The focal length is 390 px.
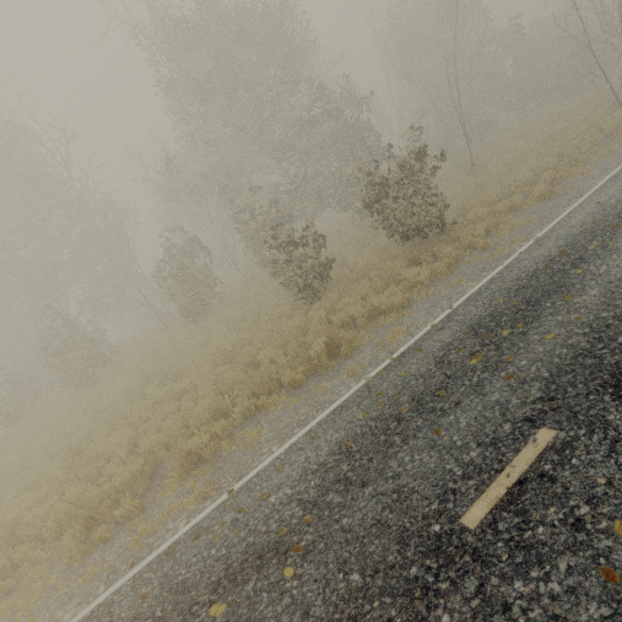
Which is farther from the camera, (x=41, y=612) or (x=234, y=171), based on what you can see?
(x=234, y=171)

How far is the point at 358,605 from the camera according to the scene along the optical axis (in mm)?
3513

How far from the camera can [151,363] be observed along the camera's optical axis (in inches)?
705

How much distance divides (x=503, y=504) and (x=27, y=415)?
26.7 metres

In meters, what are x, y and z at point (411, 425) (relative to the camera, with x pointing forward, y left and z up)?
(5.52, -1.45, -1.66)

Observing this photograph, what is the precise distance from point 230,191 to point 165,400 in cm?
1589

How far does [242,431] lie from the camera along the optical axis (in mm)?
8432

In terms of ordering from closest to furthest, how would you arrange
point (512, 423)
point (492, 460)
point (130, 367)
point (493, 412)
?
point (492, 460) < point (512, 423) < point (493, 412) < point (130, 367)

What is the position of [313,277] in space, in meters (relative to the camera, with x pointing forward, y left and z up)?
(14.00, -0.10, 1.11)

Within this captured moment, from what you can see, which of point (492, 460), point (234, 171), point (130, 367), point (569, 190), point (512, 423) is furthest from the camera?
point (234, 171)

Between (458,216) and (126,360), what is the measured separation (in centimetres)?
1871

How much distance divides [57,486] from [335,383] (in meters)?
7.66

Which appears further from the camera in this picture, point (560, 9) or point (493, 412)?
point (560, 9)

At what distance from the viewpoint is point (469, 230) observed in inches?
498

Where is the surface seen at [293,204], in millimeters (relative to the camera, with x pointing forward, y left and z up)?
(23002, 961, 5978)

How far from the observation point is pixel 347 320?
1076 centimetres

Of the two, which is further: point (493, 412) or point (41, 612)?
point (41, 612)

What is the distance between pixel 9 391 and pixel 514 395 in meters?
28.6

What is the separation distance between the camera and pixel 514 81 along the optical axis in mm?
33095

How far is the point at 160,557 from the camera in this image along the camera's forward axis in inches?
224

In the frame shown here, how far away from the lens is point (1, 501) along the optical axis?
11.2m

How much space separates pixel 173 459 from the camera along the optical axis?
7.71 m
